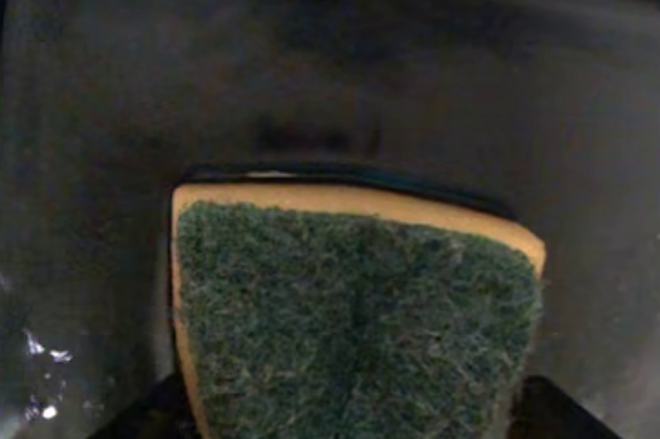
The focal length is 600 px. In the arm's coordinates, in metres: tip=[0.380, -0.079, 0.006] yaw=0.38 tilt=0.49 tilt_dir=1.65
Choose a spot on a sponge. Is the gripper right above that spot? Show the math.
Sponge: at (357, 289)
Going straight down, the gripper lands at: (351, 405)
Error right in the picture ≈ -0.002 m
Error up in the picture ≈ 0.021 m
Picture right, in the arm's axes = (cos(yaw), sin(yaw)) = (cos(0.38), sin(0.38)) = (0.929, 0.371)
Picture up, in the arm's axes = (-sin(yaw), cos(yaw)) = (-0.371, 0.929)
Move = error right × picture right + error up × picture up = -0.002 × (0.929, 0.371) + 0.021 × (-0.371, 0.929) = (-0.010, 0.019) m
New position = tip + move = (0.380, -0.079) + (-0.010, 0.019) = (0.370, -0.060) m
Length of the move = √((-0.010)² + 0.019²) = 0.021 m
Lined up (within 0.02 m)? 0.021 ≥ 0.02, so no
